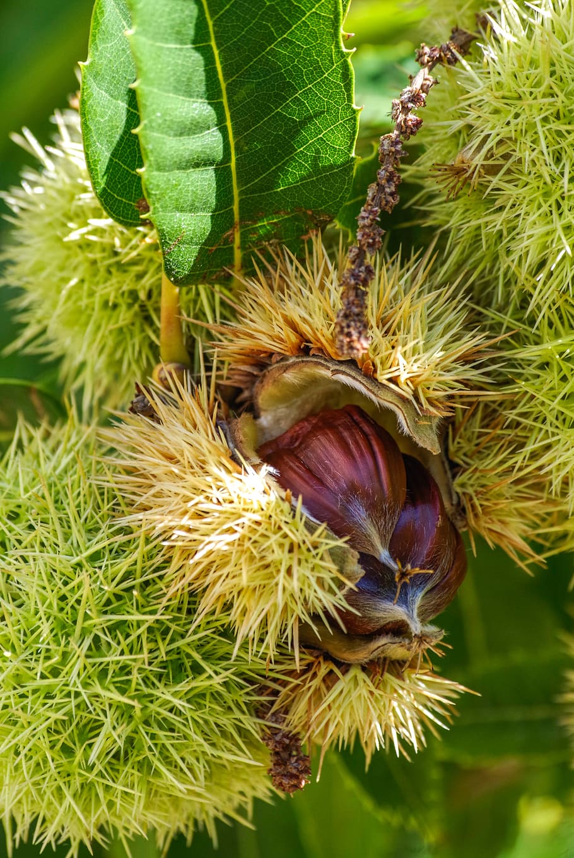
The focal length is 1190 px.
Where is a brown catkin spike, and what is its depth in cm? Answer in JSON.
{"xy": [387, 197], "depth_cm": 13.8}
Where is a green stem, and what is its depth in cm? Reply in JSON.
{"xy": [171, 326], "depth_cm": 16.2}
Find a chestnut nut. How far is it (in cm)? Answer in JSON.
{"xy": [375, 528], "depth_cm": 14.6}
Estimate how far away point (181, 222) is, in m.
0.148
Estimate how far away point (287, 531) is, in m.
0.138
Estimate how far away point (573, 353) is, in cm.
14.8
